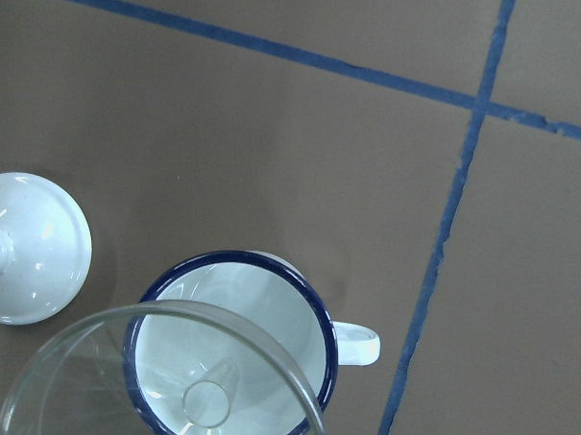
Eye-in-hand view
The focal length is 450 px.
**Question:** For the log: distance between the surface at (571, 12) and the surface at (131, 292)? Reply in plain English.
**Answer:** 38 cm or so.

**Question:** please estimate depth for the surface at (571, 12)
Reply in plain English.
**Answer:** It's 32 cm away.

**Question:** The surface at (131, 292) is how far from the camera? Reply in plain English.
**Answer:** It's roughly 33 cm from the lens.

